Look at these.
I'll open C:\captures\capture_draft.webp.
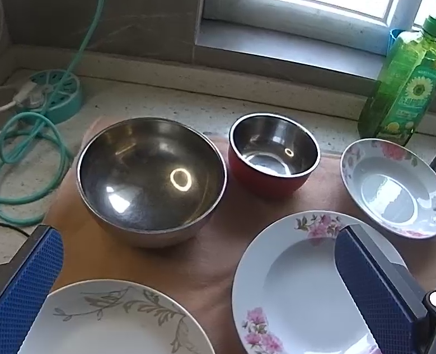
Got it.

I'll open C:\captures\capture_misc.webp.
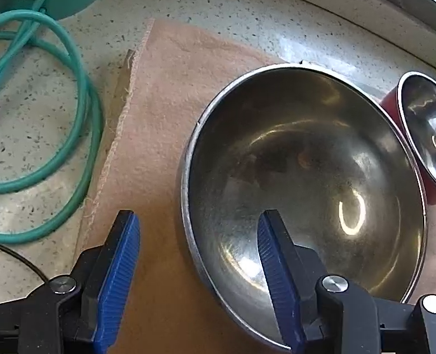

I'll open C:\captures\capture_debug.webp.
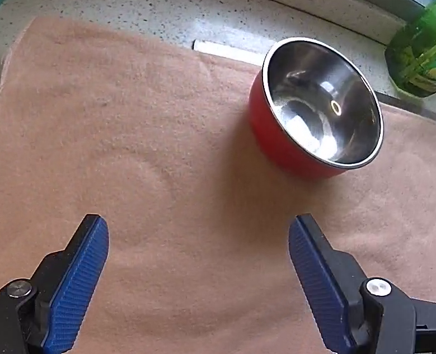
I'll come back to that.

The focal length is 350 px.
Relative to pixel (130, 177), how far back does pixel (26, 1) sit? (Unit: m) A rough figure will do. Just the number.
0.04
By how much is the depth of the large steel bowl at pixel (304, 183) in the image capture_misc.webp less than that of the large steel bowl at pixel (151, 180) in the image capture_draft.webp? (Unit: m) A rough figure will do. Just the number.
0.18
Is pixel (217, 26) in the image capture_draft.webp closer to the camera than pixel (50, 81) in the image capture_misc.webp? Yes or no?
No.
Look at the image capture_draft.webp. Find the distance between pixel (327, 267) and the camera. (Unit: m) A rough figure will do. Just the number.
0.35
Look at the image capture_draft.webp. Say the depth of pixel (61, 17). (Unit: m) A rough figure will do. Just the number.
0.48
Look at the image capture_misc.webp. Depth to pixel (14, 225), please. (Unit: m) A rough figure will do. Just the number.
0.19
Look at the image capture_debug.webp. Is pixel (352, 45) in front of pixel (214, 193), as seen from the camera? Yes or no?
No.
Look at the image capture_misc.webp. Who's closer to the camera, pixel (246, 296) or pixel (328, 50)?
pixel (246, 296)
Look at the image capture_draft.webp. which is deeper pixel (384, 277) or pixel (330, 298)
pixel (330, 298)
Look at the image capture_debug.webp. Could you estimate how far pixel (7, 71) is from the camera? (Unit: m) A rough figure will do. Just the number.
0.20
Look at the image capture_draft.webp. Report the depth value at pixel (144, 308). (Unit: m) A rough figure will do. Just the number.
0.29
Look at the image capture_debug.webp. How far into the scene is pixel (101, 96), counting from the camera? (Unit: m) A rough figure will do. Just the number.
0.23
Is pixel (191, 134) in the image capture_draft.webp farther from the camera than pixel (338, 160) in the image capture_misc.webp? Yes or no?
Yes.
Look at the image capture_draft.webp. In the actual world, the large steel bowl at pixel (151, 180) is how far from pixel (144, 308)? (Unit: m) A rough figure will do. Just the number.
0.13
